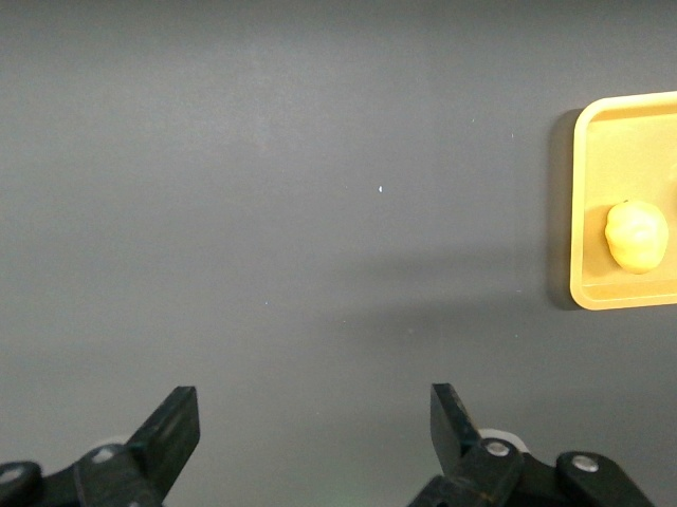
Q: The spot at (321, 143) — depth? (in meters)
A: approx. 0.523 m
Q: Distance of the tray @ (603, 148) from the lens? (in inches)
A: approx. 20.3 in
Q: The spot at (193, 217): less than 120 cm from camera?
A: yes
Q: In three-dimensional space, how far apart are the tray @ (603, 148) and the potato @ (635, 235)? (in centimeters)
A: approx. 11.7 cm
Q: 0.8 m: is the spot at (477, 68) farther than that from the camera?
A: no
